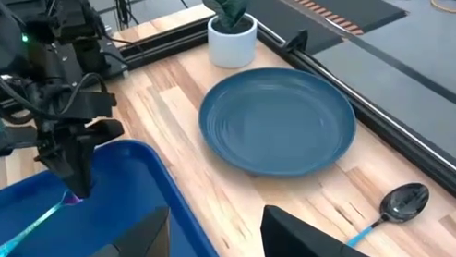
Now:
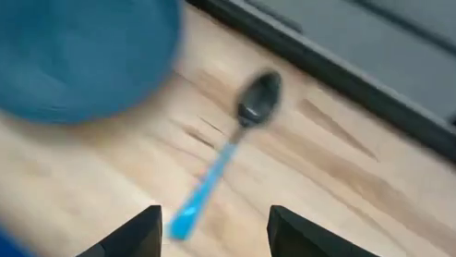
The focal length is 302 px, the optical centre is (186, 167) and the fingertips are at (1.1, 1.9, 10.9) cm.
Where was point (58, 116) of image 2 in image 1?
[246, 166]
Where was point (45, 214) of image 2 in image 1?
[220, 224]
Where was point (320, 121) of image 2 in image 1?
out of view
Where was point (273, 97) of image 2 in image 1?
[419, 207]
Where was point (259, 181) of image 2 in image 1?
[381, 255]
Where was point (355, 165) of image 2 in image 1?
out of view
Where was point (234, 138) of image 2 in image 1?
[373, 225]
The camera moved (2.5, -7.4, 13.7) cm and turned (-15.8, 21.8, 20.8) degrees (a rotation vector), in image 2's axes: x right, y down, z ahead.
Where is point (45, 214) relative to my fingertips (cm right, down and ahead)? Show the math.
Same point in image 1: (220, 224)
Lens distortion: small
Without the rotation = (220, 224) rotated by (15.8, -21.8, -20.8) degrees = (108, 146)
Shift in y = 146 - 214 = -68 px
Pixels from centre = 146 - 167 = -21 px
Depth = (focal length * move down - pixels from centre * move ahead) / shift = (302 * (-7.4) - (-21) * 13.7) / (-68) = (-2234.8 - (-287.7)) / (-68) = -1947.1 / (-68) = 28.6 cm
Right of the camera = (x - centre x) * depth / focal length = (45 - 186) * 28.6 / 302 = -13.4 cm
Down from the camera = (y - centre y) * depth / focal length = (214 - 167) * 28.6 / 302 = 4.5 cm
From the fingertips = (right, down, depth) - fingertips = (-13.4, 4.5, 28.6) - (1.1, 1.9, 10.9) = (-14.5, 2.6, 17.7) cm
Between the fingers? no
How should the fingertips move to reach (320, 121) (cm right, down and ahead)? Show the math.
Same point in image 1: out of view, so can't triangulate
Depth ~ 32.6 cm
Right of the camera = (x - centre x) * depth / focal length = (320 - 186) * 32.6 / 302 = 14.5 cm
Down from the camera = (y - centre y) * depth / focal length = (121 - 167) * 32.6 / 302 = -5.0 cm
From the fingertips = (right, down, depth) - fingertips = (14.5, -5.0, 32.6) - (1.1, 1.9, 10.9) = (13.4, -6.9, 21.7) cm
Between the fingers? no
